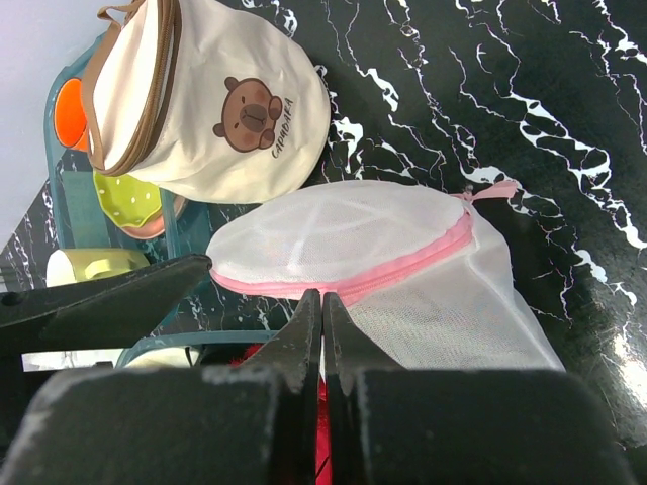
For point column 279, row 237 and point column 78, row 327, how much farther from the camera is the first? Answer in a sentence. From the viewpoint, point column 279, row 237 is farther than point column 78, row 327 by approximately 35 millimeters.
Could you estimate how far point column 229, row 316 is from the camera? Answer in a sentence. The depth of point column 229, row 316 is 502 millimeters.
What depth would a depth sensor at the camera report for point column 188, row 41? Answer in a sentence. The camera sees point column 188, row 41 at a depth of 290 millimeters.
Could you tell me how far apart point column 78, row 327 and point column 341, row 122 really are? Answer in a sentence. As the crow flies, point column 78, row 327 to point column 341, row 122 is 309 millimeters.
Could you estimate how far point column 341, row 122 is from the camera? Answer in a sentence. In camera coordinates, point column 341, row 122 has a depth of 406 millimeters.
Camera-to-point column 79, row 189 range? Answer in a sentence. The camera sees point column 79, row 189 at a depth of 580 millimeters.
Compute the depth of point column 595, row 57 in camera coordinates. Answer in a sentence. The distance between the lens and point column 595, row 57 is 291 millimeters.
